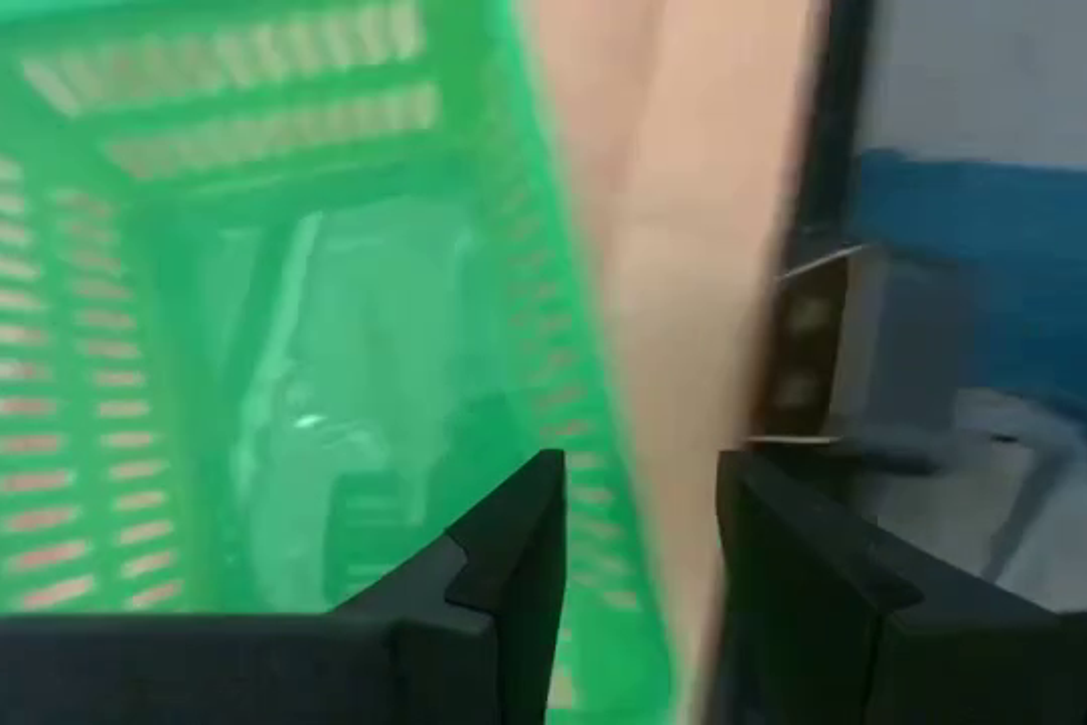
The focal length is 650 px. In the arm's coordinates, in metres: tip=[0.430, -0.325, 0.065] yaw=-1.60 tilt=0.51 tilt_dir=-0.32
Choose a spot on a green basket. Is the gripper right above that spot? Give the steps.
Green basket: pixel (260, 315)
Where the gripper would land: (579, 475)
Offset right in the image ≈ -0.081 m
Offset up in the image ≈ 0.040 m
Image right, in the arm's axes = (cos(yaw), sin(yaw)) = (cos(-1.60), sin(-1.60)) = (-0.029, -1.000)
Image up, in the arm's axes = (-sin(yaw), cos(yaw)) = (1.000, -0.029)
Move = offset right × image right + offset up × image up = -0.081 × (-0.029, -1.000) + 0.040 × (1.000, -0.029) = (0.042, 0.080) m
Goal = tip + move = (0.430, -0.325) + (0.042, 0.080) = (0.472, -0.245) m
Length of the move = √(0.042² + 0.080²) = 0.090 m
Lined up (within 0.02 m)? 0.090 ≥ 0.02, so no
